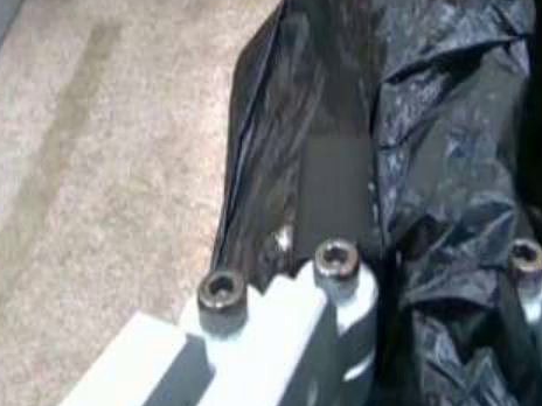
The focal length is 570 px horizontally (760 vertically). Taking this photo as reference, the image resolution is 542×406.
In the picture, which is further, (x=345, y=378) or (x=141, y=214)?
(x=141, y=214)

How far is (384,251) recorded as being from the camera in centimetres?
9.6

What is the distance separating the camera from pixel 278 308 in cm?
8.6

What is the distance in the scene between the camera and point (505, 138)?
99mm

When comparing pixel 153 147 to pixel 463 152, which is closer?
pixel 463 152

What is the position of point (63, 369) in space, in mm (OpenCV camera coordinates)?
(-167, 100, 502)

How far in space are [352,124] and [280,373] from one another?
5.2cm

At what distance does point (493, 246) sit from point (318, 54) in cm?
6.4

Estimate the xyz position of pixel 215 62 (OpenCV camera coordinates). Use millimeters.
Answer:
(-70, -137, 745)

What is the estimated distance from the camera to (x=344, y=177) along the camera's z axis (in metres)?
0.105

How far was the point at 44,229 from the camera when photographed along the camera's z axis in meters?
0.604

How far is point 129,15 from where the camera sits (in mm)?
842

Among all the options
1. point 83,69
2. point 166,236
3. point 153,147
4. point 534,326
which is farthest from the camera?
point 83,69

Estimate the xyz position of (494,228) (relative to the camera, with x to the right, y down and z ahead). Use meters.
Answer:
(0.037, 0.003, 0.091)

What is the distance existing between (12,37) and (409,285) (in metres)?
0.864

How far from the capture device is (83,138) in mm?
685

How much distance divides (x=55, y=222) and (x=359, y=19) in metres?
0.538

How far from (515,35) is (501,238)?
3.5cm

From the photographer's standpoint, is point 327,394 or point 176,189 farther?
point 176,189

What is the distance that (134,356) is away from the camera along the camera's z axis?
0.083 meters

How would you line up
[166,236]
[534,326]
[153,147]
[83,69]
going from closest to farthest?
[534,326] → [166,236] → [153,147] → [83,69]

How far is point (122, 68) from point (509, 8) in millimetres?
706

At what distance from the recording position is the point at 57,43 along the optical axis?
82.0cm
